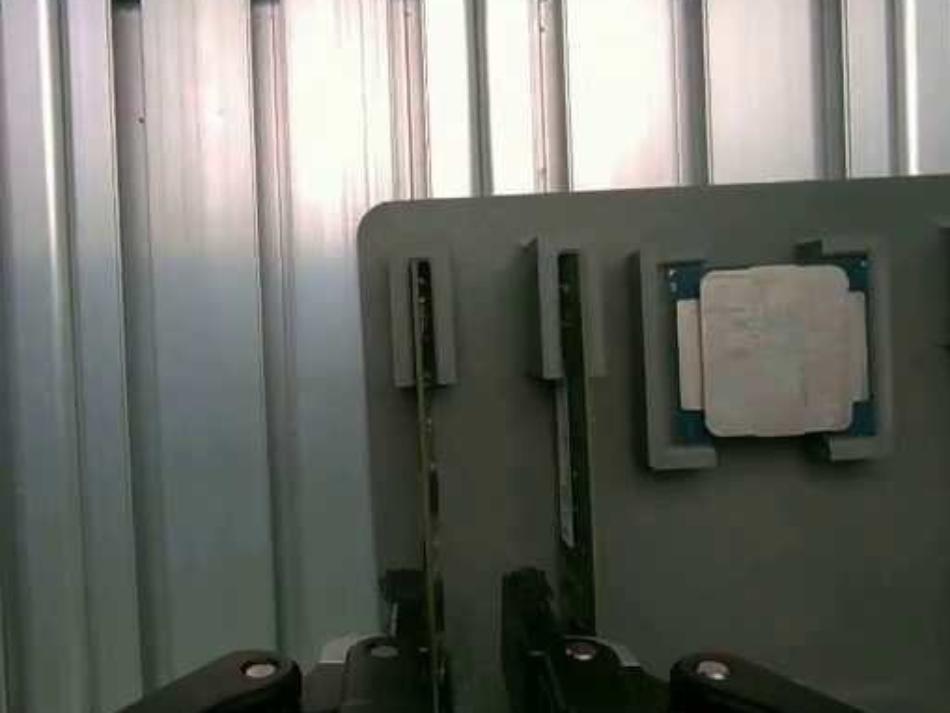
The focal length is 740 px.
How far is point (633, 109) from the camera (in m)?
0.207
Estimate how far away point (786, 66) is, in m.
0.207
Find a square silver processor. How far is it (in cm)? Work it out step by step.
Location: (779, 364)
Edge pixels: (775, 265), (783, 435)
Span in the image = √((783 - 775)² + (435 - 265)²) = 170 px
Actual span ≈ 4.3 cm
Depth = focal length × actual span / span in the image = 740 × 4.3 / 170 = 18.7 cm
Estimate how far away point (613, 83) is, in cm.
20.7
